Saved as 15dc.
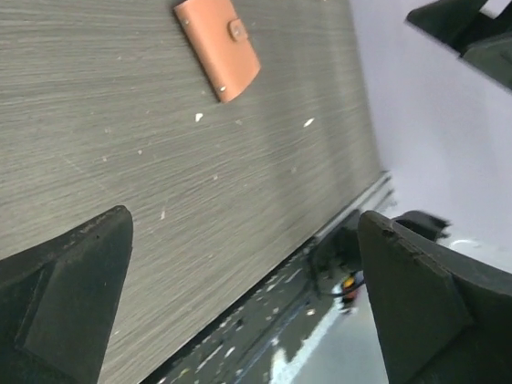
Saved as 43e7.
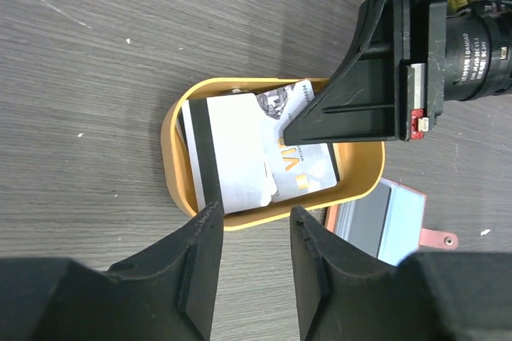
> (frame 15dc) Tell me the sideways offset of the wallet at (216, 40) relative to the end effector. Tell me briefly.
About 30 mm left.
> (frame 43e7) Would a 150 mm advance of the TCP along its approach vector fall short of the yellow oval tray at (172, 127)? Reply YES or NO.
NO
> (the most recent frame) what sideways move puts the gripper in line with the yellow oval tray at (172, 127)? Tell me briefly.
Something like 54 mm left.
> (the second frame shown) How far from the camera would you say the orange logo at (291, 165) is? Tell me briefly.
It's about 239 mm away.
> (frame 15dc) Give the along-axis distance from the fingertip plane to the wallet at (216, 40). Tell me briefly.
265 mm from the fingertips.
